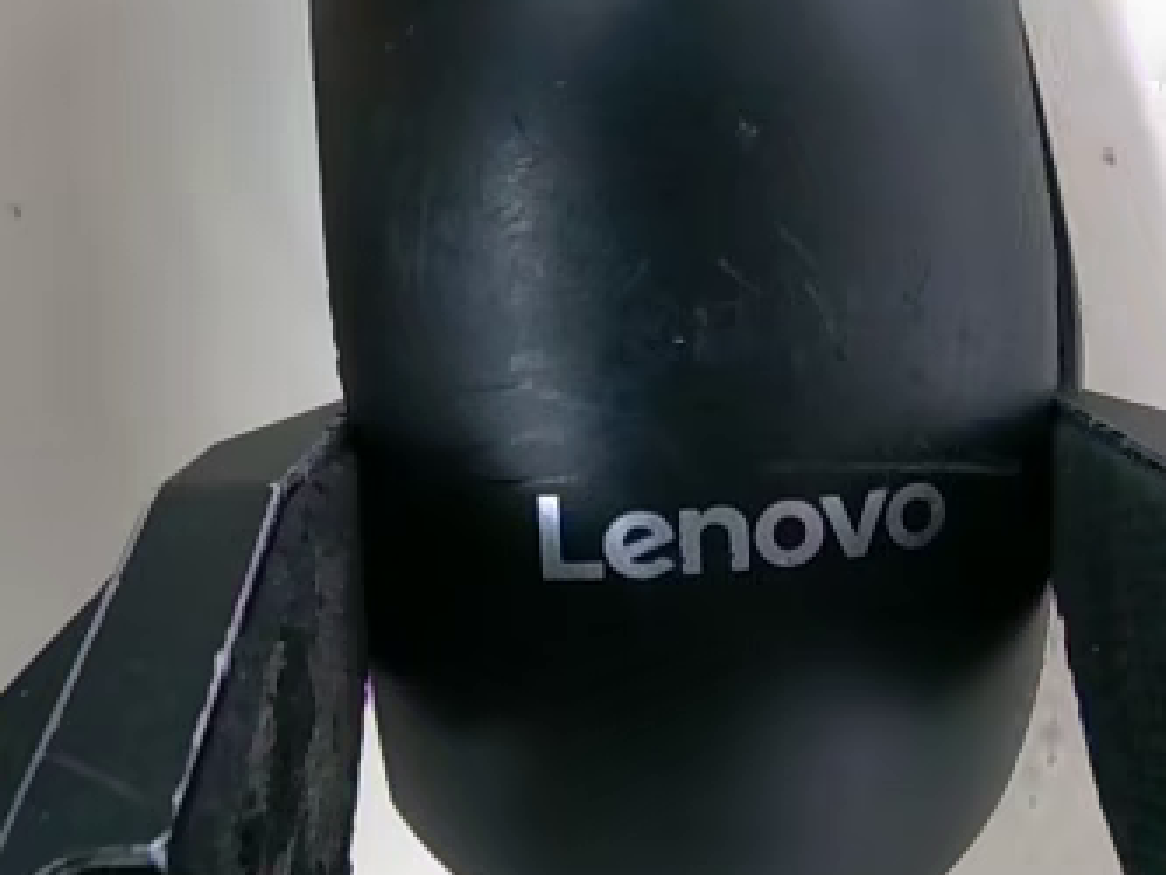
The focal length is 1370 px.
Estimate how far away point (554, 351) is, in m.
0.09
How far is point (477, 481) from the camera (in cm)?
8.8
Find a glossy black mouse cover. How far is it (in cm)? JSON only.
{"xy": [695, 239], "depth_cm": 8.8}
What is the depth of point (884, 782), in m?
0.09
